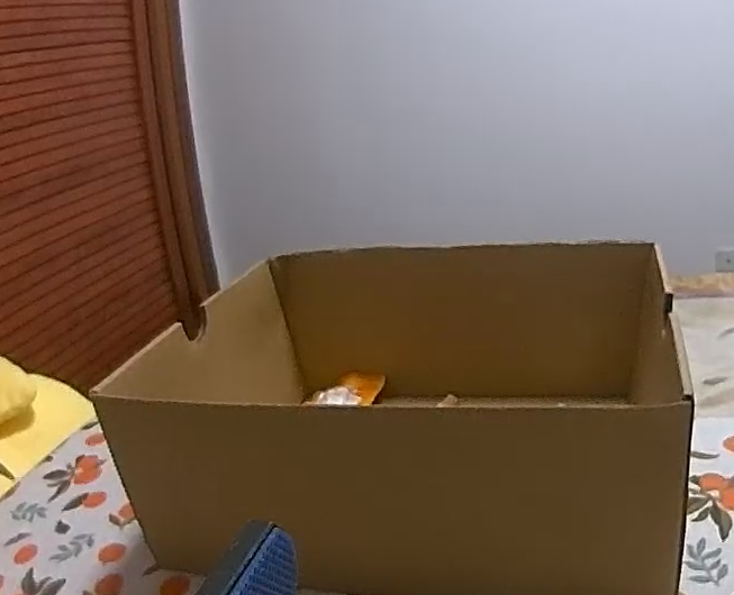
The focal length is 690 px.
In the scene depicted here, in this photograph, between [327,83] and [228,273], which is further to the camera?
[228,273]

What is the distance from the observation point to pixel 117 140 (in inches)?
50.74

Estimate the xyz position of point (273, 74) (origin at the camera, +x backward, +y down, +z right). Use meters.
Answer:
(-2.327, -0.770, -0.351)

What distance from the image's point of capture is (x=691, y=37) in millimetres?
1853

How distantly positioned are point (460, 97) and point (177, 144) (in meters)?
1.02

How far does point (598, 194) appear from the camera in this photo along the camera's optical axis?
2127mm

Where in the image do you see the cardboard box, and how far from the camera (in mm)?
[420, 483], 307 mm

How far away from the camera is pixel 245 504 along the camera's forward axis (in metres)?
0.35

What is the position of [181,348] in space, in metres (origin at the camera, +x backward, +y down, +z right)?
(-0.444, 0.032, -0.123)

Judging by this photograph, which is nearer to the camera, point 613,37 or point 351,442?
point 351,442

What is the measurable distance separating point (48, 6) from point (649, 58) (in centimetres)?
168.5

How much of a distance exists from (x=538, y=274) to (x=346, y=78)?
1.91 meters

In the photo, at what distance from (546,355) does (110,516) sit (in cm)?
35.1

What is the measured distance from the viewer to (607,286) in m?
0.48

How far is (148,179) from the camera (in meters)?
1.39

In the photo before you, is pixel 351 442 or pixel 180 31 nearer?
pixel 351 442

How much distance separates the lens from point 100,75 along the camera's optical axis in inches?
48.15

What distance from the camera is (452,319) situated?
20.78 inches
